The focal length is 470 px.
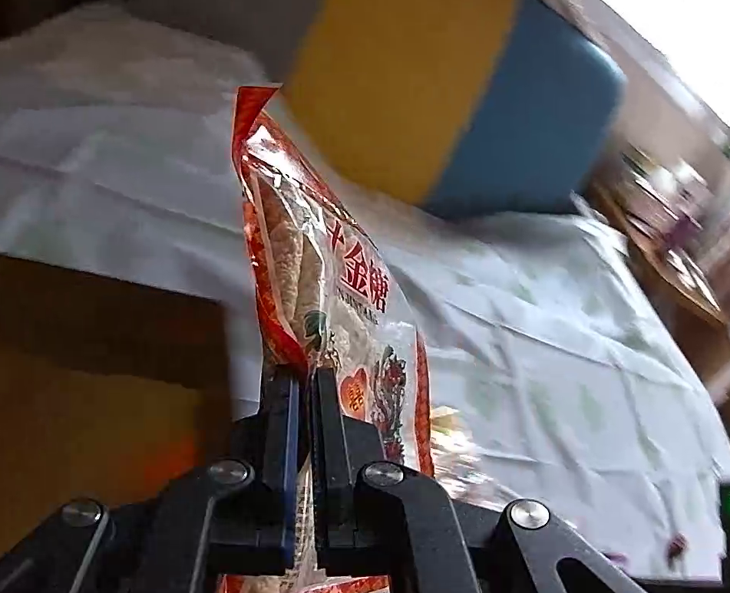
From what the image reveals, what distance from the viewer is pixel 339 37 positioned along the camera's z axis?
79.3 cm

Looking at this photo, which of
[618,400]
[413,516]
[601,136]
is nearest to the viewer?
[413,516]

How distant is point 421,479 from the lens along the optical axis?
0.266 ft

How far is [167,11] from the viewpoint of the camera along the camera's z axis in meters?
0.714

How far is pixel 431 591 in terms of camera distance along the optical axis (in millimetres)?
55

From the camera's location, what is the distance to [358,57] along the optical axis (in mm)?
816

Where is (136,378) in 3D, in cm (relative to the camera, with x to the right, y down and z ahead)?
(-12.7, 4.9, 24.2)

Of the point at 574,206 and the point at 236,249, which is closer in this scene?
the point at 236,249

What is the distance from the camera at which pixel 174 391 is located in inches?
9.66

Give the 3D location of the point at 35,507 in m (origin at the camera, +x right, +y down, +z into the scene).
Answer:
(-0.157, 0.111, 0.175)

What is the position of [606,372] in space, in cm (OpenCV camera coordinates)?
(32.8, 10.7, 57.3)

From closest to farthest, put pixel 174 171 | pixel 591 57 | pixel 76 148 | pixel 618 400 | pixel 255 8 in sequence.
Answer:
pixel 76 148 → pixel 174 171 → pixel 618 400 → pixel 255 8 → pixel 591 57

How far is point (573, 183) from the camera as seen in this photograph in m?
1.029

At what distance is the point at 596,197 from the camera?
119.6 centimetres

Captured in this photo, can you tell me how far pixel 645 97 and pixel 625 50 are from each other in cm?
17.7

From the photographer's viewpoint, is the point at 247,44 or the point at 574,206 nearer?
the point at 247,44

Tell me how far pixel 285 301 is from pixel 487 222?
933 millimetres

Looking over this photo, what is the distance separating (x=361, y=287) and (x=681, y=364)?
0.881 m

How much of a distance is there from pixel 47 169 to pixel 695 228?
131.6 centimetres

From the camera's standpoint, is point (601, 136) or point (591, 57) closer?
point (591, 57)

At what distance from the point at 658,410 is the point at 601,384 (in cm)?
15.4

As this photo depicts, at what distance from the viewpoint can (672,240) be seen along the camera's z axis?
102.7 cm

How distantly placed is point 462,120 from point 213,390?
2.714ft
